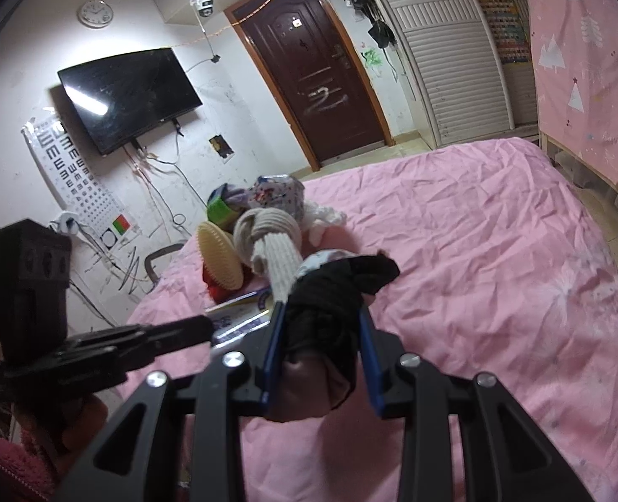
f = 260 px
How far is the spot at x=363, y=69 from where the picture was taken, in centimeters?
191.2cm, roughly.
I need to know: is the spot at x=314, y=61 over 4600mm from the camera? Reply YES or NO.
NO
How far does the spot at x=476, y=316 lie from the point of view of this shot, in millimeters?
About 123mm.
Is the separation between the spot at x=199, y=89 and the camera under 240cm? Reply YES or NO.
YES
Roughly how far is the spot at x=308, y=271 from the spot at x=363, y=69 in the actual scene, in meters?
~2.502m
